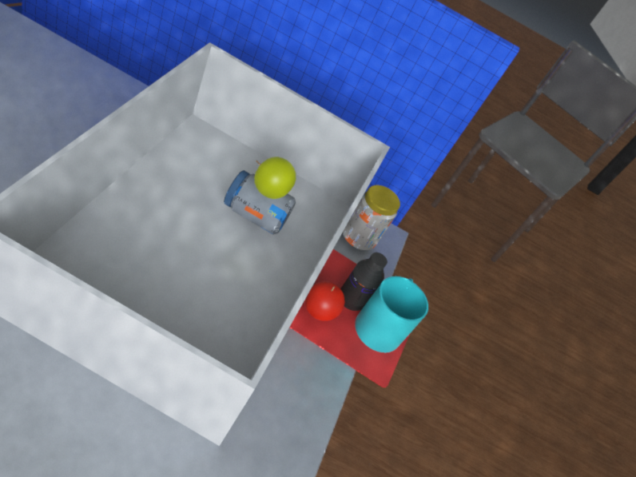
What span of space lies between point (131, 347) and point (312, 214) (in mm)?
528

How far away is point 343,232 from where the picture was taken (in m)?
1.181

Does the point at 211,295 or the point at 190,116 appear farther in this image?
the point at 190,116

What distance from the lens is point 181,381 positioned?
29.79 inches

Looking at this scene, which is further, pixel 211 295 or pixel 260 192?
pixel 260 192

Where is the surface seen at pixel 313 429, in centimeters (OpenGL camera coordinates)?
(-0.7, -28.5, -89.2)

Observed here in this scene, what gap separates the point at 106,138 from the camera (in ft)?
3.065

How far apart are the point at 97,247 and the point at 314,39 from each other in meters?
0.730

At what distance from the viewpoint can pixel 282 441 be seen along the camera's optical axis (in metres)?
0.862

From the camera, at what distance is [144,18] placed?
1.512m

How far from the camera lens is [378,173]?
1.555m

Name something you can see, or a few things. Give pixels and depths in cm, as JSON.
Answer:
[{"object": "jar", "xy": [258, 204], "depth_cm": 106.3}, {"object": "bottle", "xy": [363, 281], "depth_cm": 101.2}, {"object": "mug", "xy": [385, 323], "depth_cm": 97.9}]

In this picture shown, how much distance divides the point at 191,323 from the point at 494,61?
84.4cm

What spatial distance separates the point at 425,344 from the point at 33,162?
5.404 ft

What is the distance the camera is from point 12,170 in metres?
0.996

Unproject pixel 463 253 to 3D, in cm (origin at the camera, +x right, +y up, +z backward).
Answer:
(66.4, -6.9, -273.8)

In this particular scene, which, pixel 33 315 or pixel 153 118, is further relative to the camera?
pixel 153 118

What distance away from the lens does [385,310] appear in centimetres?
96.7
